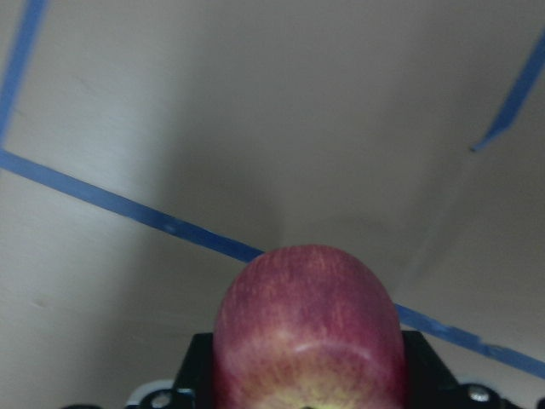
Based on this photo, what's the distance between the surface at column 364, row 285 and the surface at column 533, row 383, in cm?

17.8 cm

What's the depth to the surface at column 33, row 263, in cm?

22.2 cm

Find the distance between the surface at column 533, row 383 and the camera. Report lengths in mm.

237 mm

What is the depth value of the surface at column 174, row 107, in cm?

20.5 cm

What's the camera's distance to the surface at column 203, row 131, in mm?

207 mm

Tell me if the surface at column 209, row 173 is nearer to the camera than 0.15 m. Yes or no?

no

